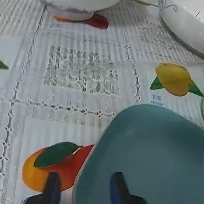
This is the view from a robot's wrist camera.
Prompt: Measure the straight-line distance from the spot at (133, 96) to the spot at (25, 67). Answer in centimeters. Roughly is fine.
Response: 12 centimeters

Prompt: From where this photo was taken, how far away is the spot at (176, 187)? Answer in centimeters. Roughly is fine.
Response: 17 centimeters

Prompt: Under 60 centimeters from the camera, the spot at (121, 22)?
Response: yep

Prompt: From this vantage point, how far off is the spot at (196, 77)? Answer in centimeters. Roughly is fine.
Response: 28 centimeters

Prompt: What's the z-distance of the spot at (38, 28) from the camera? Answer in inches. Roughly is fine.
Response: 11 inches

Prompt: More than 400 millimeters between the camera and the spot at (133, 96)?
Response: nope

